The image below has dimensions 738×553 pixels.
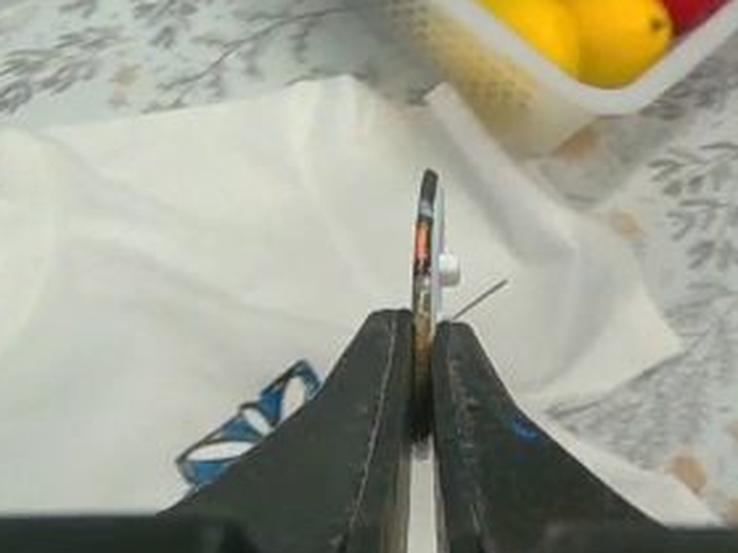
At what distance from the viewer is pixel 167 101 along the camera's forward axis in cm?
56.7

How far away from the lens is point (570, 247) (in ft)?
1.74

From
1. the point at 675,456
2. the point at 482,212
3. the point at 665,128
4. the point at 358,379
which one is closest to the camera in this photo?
the point at 358,379

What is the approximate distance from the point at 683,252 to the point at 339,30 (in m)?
0.24

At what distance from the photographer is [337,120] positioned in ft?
1.84

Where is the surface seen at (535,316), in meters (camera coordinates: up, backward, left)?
(-0.020, -0.530, -0.086)

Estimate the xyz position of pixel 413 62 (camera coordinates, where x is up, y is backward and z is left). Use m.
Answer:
(0.126, -0.606, -0.027)

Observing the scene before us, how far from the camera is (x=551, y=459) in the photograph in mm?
93

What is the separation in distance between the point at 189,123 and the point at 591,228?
0.22 meters

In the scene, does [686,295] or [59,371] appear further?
[686,295]

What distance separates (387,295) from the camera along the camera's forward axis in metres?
0.53

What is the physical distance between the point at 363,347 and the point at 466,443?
0.115 ft

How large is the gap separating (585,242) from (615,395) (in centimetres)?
8.0

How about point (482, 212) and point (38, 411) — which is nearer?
point (38, 411)

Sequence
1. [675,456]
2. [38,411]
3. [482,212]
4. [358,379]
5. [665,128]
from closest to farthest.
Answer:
[358,379] → [38,411] → [675,456] → [482,212] → [665,128]

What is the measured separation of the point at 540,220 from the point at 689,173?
0.418 feet

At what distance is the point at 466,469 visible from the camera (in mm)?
89

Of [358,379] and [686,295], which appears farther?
[686,295]

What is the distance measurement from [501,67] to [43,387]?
26.7 cm

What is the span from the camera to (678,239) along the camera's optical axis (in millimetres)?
582

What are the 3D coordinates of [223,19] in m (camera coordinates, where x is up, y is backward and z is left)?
(0.149, -0.600, 0.084)

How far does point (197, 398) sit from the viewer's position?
1.591ft

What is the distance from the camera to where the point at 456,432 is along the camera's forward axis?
0.326 ft
